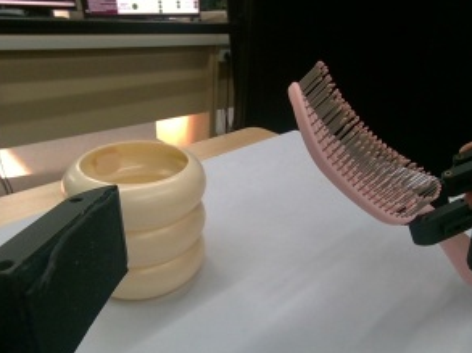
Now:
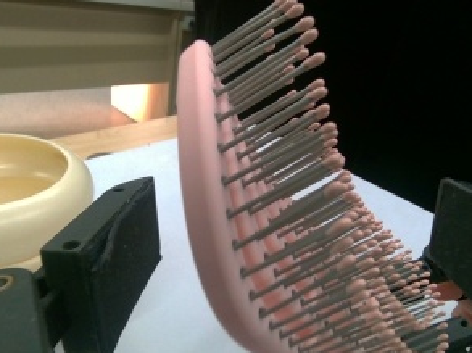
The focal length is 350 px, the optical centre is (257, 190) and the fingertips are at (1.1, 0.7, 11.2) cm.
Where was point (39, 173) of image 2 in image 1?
[160, 170]
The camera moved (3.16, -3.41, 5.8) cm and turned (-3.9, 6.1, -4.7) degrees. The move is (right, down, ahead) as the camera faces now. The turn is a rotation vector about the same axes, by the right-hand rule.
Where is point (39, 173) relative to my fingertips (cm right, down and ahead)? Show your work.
Same point in image 1: (160, 170)
Lens distortion: small
Without the rotation = (160, 170) rotated by (3.9, -6.1, 4.7) degrees = (121, 135)
Disparity in x = 121 - 39 = 82 px
Pixels from centre = 121 - 257 = -136 px
Depth = (focal length * move right - pixels from centre * move ahead) / disparity = (350 * 3.16 - (-136) * 5.8) / 82 = (1106 - (-788.8)) / 82 = 1894.8 / 82 = 23.1 cm
Right of the camera ≈ -14.5 cm
Down from the camera ≈ -1.2 cm
From the fingertips = (right, down, depth) - fingertips = (-14.5, -1.2, 23.1) - (1.1, 0.7, 11.2) = (-15.6, -1.9, 11.9) cm
Between the fingers? no
